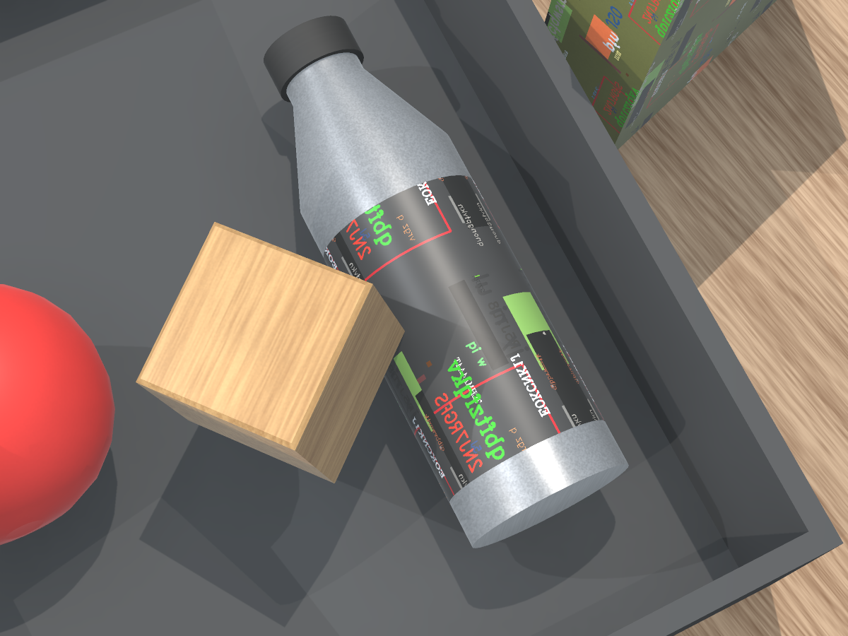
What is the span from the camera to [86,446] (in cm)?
47.8

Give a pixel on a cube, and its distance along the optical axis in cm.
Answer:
[273, 351], 45.8 cm

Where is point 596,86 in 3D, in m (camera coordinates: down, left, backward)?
(-0.075, -0.056, -0.549)

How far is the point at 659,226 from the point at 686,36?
68 mm

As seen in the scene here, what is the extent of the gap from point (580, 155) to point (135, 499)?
17.5 cm

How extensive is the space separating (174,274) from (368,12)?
11.6 centimetres

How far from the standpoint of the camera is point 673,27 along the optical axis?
19.53 inches

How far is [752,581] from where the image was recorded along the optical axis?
463 mm

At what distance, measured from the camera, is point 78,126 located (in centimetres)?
56.6

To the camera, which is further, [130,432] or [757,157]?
[757,157]

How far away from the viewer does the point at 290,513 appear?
20.94 inches

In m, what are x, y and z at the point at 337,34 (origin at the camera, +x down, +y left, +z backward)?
(-0.091, 0.028, -0.541)

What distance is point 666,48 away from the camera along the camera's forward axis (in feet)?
1.678

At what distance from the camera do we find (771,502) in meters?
0.486

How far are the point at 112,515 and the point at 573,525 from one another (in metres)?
0.145

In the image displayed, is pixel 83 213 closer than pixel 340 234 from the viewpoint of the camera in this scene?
No

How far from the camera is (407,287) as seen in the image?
50.5 cm

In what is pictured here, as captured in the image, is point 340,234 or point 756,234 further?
point 756,234
